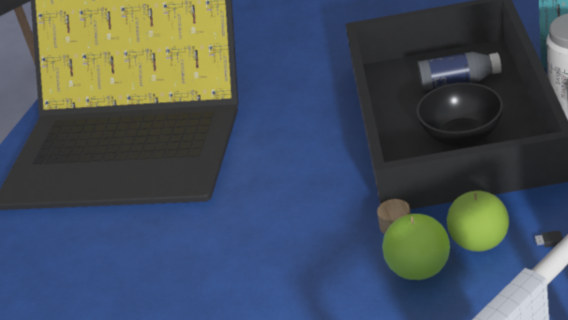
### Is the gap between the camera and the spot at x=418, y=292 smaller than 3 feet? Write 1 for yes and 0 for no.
0

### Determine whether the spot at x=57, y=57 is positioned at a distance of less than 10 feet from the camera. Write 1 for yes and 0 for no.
1

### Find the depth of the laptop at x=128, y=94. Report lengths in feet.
5.5

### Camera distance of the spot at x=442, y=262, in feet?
4.1

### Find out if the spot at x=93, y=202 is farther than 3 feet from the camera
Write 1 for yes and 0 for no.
1

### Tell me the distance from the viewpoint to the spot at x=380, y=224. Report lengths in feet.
4.5

